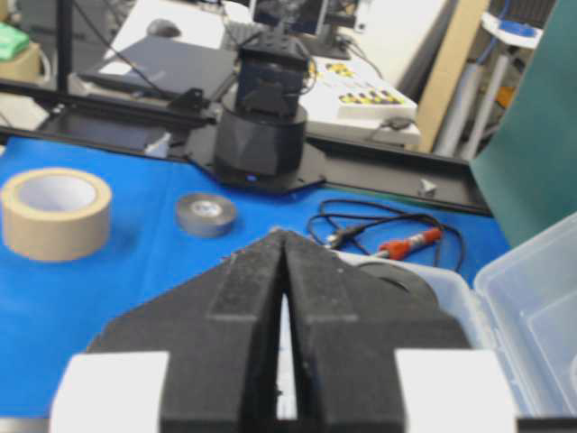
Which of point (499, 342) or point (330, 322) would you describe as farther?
point (499, 342)

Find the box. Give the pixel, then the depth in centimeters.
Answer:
(462, 305), 52.3 centimeters

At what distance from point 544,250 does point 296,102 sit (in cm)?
35.5

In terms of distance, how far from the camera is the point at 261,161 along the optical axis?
2.498 feet

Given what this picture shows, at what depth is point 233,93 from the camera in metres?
0.79

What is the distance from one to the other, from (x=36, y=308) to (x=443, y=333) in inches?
19.36

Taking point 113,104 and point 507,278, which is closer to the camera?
point 507,278

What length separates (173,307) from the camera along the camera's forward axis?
0.10 metres

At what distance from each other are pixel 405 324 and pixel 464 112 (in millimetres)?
2834

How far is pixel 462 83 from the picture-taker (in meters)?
2.70

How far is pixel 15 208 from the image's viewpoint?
54.9 cm

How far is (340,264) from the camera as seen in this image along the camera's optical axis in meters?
0.12

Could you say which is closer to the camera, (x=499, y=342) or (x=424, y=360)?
(x=424, y=360)

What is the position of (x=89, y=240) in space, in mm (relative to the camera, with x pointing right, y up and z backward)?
(-194, -15, -584)

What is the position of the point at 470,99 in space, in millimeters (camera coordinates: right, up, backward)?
(862, 583, -2725)

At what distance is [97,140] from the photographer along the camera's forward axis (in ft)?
2.69

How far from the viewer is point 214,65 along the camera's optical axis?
48.73 inches

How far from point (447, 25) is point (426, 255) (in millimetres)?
2085
